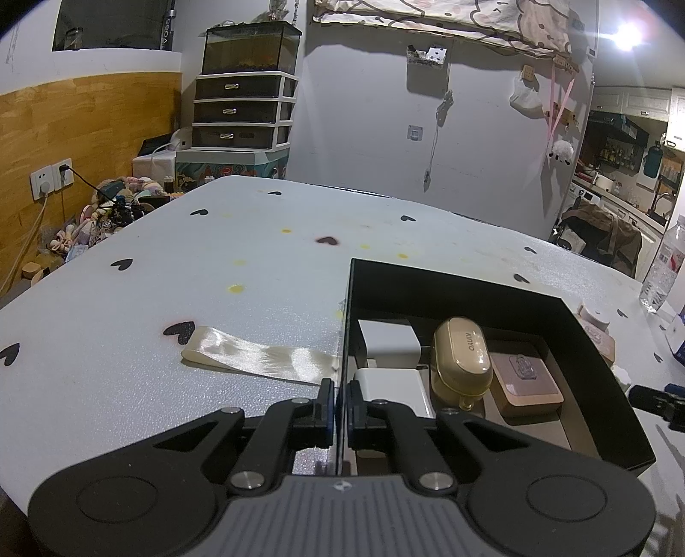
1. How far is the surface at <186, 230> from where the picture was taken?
approximately 39.1cm
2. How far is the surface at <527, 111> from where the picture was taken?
approximately 84.0cm
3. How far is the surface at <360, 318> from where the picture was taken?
approximately 24.6cm
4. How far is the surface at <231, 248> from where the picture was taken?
approximately 36.1cm
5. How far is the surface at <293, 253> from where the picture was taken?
approximately 36.8cm
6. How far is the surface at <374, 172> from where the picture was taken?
approximately 111.5cm
